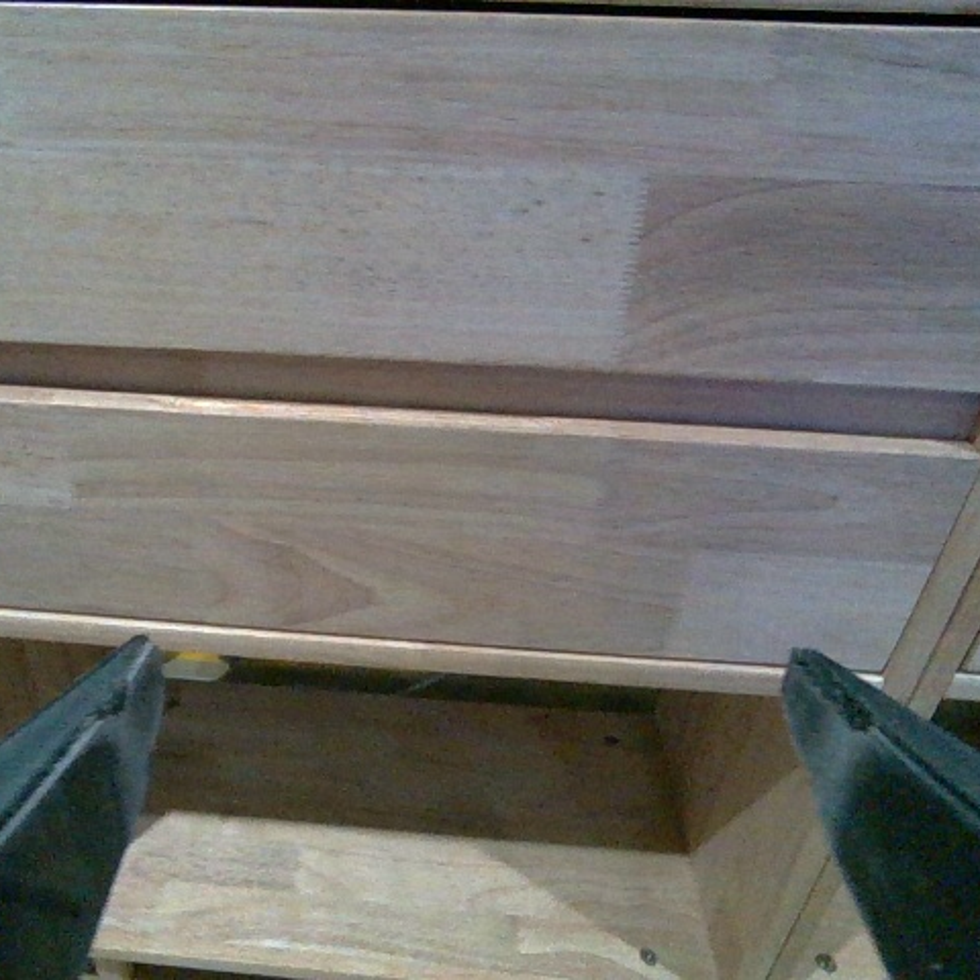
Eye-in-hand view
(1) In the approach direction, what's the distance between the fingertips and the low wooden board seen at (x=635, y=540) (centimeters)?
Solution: 24.9 centimeters more.
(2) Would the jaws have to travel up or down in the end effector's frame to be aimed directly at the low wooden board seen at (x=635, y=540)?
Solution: Move the gripper down.
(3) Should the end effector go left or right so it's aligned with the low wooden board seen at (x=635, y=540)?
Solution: Hmm, right.
